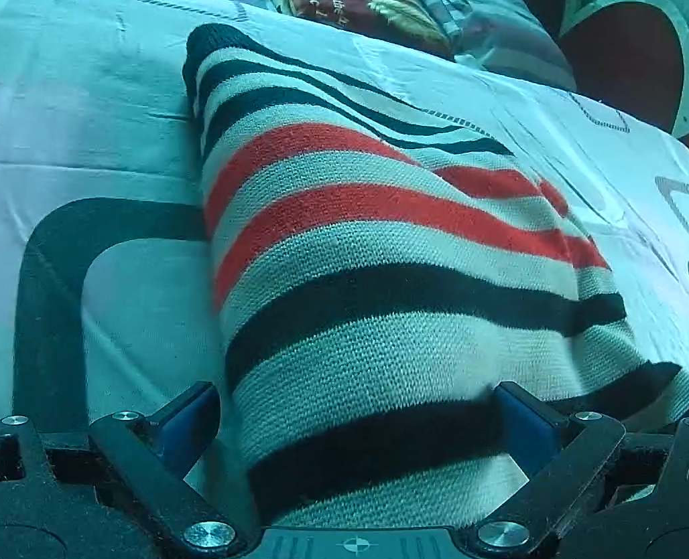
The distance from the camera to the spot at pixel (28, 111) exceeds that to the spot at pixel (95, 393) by 2.7 inches.
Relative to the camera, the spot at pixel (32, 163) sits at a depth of 8.1 inches.
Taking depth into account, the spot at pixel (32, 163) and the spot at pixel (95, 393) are 5.0 inches apart.
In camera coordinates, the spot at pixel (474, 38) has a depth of 52.4 inches.
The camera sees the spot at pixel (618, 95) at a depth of 58.7 inches.
